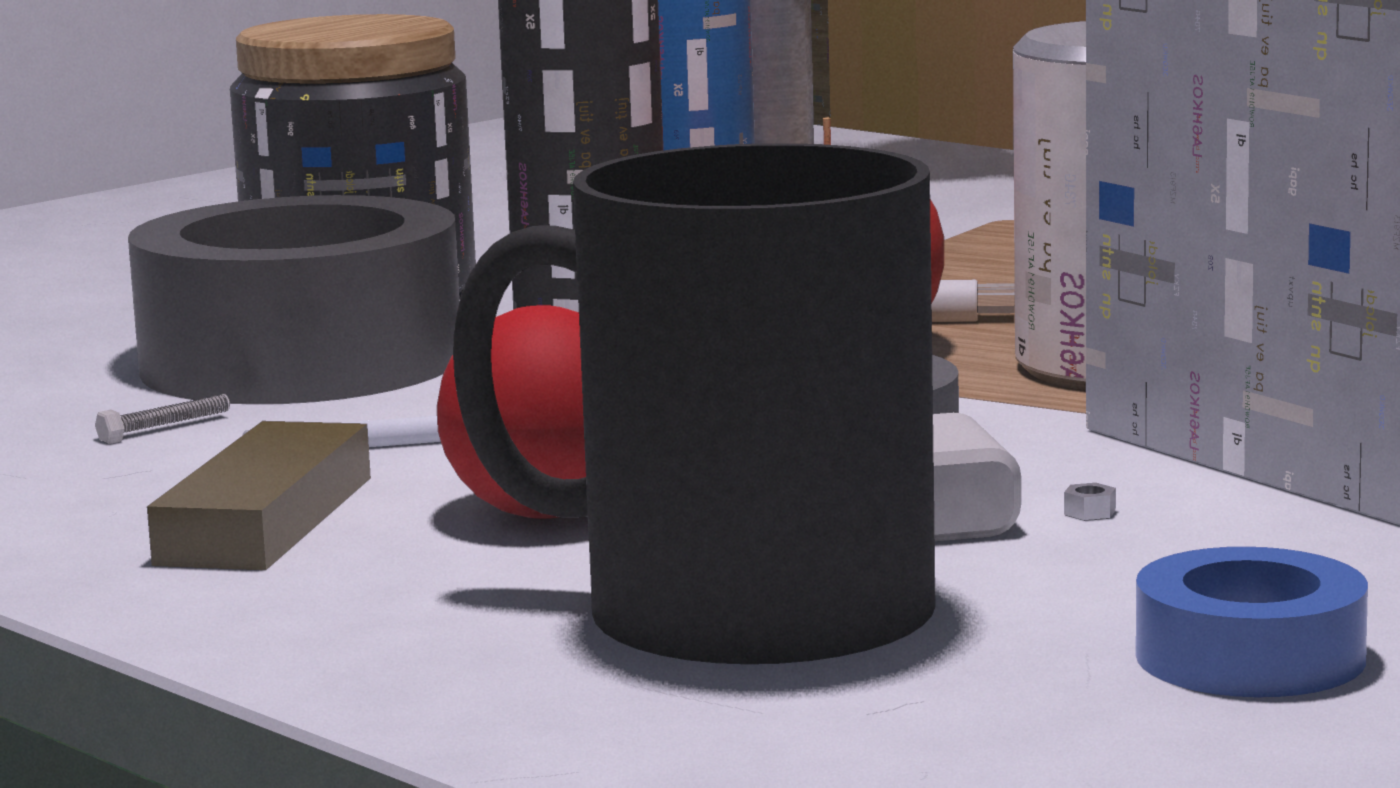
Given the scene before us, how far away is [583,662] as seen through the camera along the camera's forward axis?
711mm

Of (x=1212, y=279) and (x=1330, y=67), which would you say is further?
(x=1212, y=279)

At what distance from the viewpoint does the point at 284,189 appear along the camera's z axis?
3.508 ft

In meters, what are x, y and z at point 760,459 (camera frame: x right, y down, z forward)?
(0.014, 0.015, 0.693)

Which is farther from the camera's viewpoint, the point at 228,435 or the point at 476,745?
the point at 228,435

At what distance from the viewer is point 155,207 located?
130.2 centimetres

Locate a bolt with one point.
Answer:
(159, 416)

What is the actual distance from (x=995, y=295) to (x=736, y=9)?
136 mm

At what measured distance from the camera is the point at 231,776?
695mm

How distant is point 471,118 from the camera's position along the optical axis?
149.6cm

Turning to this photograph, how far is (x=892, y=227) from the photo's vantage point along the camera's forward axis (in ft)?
2.276

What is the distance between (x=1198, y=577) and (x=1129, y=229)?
0.600 ft

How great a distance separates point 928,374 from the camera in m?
0.720

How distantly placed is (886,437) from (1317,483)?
0.170 meters

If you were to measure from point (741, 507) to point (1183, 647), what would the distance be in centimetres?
10.8

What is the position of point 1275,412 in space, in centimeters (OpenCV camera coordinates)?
(16.1, 0.5, 82.6)

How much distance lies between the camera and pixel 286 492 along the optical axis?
803mm

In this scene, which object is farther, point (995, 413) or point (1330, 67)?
point (995, 413)
